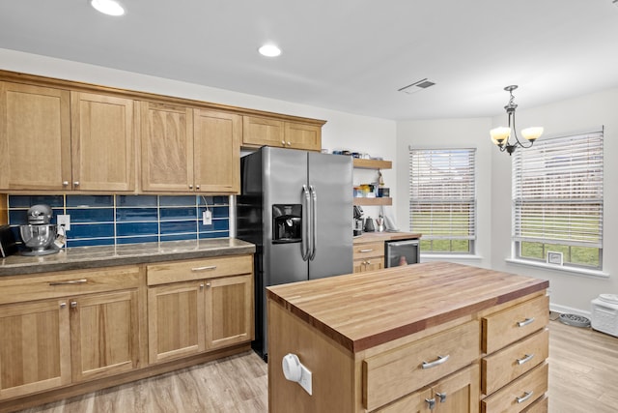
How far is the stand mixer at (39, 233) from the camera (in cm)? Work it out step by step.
Edges: (39, 204), (39, 255)
Actual size: about 37.3 cm
Size in pixels = 255 - 204 = 51 px
Focal length: about 310 px
Distance = focal length * actual size / size in pixels = 310 * 37.3 / 51 = 226.7 cm
